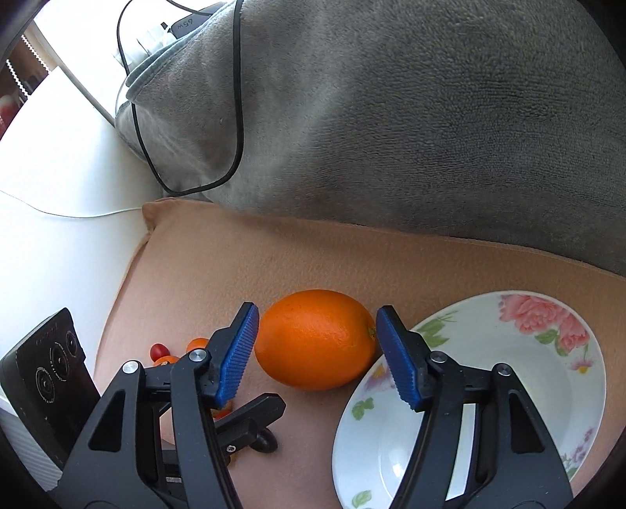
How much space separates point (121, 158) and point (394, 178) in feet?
1.409

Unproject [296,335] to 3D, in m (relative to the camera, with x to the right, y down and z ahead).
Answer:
(-0.009, 0.044, 0.115)

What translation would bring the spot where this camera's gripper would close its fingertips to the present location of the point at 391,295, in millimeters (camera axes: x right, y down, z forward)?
(52, -3, 29)

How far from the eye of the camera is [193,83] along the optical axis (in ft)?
0.366

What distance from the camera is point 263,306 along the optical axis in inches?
7.94

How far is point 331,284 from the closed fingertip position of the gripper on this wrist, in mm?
56

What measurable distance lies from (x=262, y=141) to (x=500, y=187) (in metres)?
0.132

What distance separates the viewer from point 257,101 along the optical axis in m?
0.111

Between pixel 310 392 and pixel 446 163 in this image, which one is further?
pixel 310 392

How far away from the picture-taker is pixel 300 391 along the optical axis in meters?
0.153

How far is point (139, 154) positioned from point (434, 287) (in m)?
0.442

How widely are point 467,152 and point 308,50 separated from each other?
0.074m

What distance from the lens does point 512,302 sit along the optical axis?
3.81 inches

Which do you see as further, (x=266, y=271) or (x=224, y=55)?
(x=266, y=271)

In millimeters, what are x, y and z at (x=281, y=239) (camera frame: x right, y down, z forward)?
(-31, -8, 227)

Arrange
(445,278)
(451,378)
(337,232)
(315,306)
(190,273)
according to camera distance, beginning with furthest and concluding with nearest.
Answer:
(190,273)
(337,232)
(445,278)
(315,306)
(451,378)

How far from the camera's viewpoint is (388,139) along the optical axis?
87 millimetres

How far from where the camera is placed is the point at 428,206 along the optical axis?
116mm

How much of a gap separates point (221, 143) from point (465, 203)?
0.166 metres

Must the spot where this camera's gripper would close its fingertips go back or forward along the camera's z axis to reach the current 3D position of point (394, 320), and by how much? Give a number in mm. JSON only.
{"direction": "back", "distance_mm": 35}

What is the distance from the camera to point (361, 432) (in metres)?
0.105

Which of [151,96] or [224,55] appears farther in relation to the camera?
[151,96]

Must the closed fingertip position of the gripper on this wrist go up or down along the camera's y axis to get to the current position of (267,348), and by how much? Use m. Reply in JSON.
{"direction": "down", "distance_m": 0.019}

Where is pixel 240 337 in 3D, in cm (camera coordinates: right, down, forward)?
(-3.0, 3.6, 8.8)

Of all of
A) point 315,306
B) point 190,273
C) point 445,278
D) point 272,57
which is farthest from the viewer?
point 190,273

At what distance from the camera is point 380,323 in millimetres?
103

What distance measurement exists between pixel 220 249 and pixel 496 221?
26.0cm
